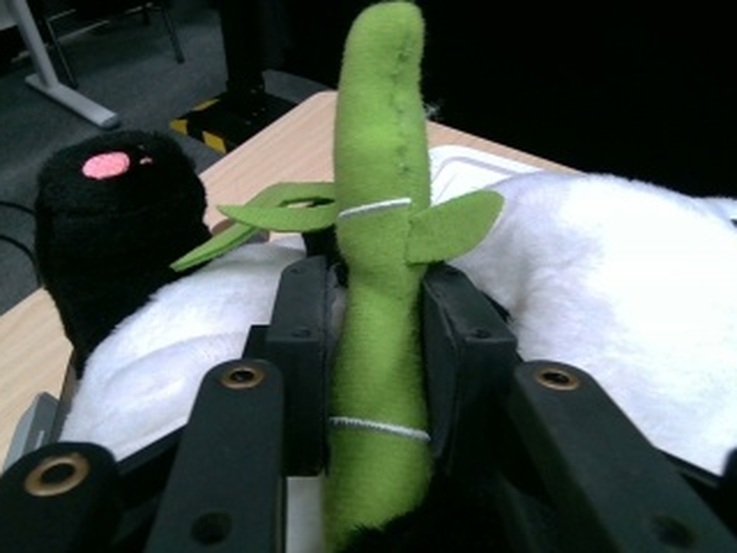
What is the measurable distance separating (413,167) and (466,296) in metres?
0.03

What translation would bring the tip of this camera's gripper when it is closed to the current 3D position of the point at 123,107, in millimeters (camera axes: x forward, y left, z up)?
(1615, 885, 619)

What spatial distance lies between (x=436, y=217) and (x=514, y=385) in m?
0.04

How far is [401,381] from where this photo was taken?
9.3 cm

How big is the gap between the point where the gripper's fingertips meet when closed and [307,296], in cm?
2.8

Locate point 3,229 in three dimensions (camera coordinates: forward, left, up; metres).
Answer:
(1.272, 0.992, 0.129)

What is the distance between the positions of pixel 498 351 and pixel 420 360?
2.2cm

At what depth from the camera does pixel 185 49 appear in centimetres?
207.1

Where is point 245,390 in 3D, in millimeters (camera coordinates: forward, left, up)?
(67, 17, -15)

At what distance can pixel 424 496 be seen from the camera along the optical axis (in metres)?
0.09

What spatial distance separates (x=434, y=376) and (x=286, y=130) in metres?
0.47

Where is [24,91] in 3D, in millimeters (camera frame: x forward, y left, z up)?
(1763, 1293, 698)

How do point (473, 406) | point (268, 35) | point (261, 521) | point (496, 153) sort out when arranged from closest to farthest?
point (261, 521) → point (473, 406) → point (496, 153) → point (268, 35)

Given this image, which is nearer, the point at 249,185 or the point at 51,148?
the point at 249,185

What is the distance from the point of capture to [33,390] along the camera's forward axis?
0.967ft

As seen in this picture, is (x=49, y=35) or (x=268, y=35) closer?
(x=268, y=35)

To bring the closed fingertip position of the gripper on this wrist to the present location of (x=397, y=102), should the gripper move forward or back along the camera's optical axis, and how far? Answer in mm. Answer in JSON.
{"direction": "back", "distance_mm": 18}

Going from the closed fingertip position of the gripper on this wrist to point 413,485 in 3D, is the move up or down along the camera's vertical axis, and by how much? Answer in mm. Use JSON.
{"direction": "down", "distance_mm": 30}

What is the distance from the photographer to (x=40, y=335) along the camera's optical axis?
0.32 m

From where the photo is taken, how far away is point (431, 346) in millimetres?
90

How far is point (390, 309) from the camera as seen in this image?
0.312 ft

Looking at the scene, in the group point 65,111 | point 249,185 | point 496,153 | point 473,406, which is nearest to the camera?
point 473,406

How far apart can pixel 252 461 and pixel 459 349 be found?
0.04m

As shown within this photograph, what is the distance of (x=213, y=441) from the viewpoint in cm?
5.8

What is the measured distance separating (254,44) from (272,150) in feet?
3.98

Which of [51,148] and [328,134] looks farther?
[51,148]

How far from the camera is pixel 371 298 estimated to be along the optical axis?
95 mm
